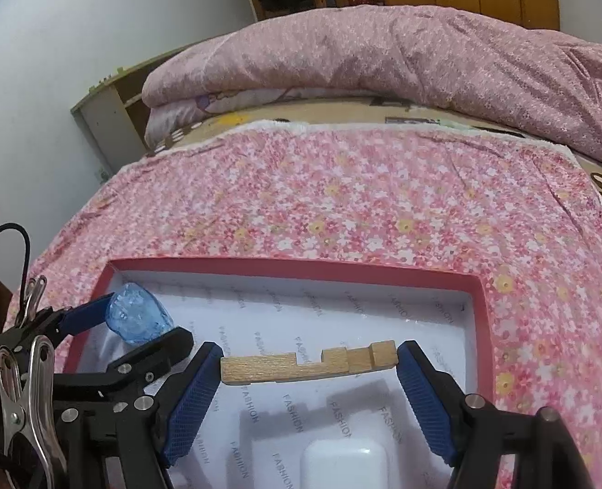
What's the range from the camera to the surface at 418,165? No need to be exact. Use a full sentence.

The surface at 418,165 has a depth from the camera of 28 cm.

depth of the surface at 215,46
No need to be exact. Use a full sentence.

Looking through the camera, the surface at 215,46 is about 58 cm away.

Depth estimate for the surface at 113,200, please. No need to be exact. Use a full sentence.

The surface at 113,200 is at a depth of 40 cm.

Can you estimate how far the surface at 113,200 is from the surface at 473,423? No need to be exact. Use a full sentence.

The actual distance between the surface at 473,423 and the surface at 113,200 is close to 52 cm.

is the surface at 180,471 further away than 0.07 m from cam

Yes.

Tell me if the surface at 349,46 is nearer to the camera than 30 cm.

No.

